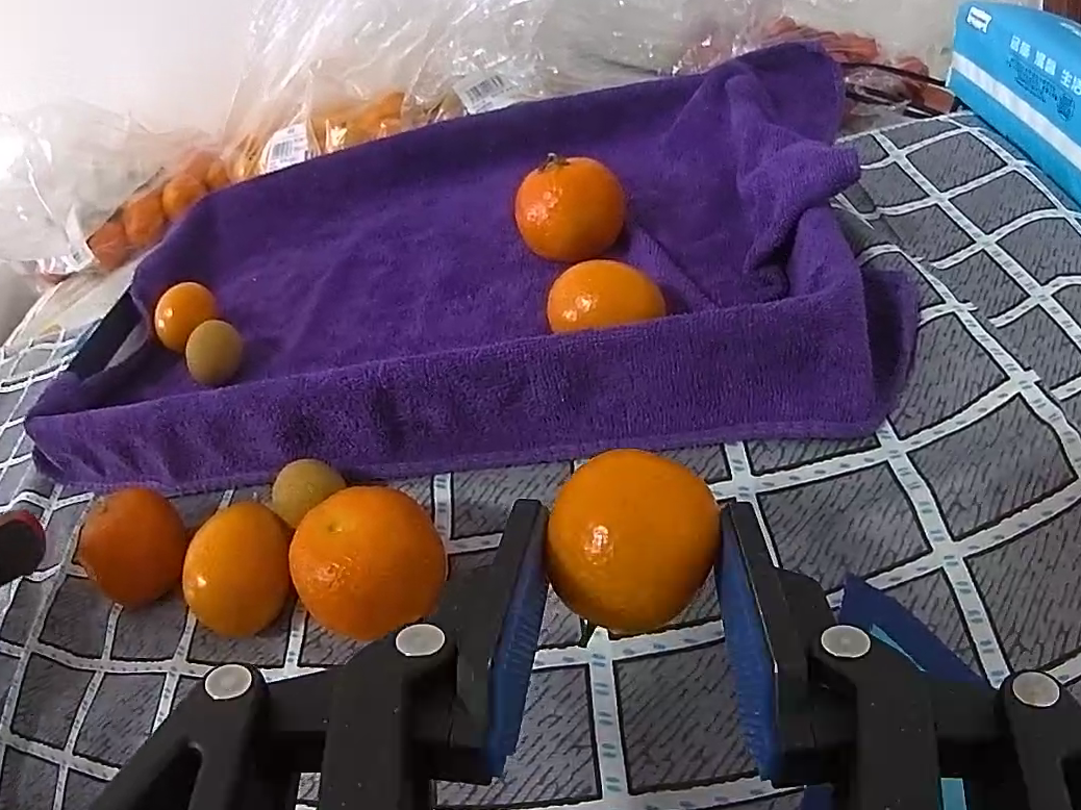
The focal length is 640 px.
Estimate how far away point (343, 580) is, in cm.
13.1
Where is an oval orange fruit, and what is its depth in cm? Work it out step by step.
Position in the image: (595, 294)
Edges: (546, 301), (656, 285)
Size in the image = √((656 - 546)² + (301 - 285)²) = 111 px
Physical size ≈ 3.3 cm
Depth = focal length × physical size / size in the image = 640 × 3.3 / 111 = 19.0 cm
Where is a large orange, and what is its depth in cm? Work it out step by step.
Position in the image: (634, 524)
Edges: (583, 616), (676, 462)
Size in the image = √((676 - 583)² + (616 - 462)²) = 180 px
Physical size ≈ 3.0 cm
Depth = focal length × physical size / size in the image = 640 × 3.0 / 180 = 10.7 cm
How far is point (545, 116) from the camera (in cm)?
31.8
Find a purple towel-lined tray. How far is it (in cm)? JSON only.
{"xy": [380, 284], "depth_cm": 26.3}
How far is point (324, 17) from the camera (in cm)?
36.5
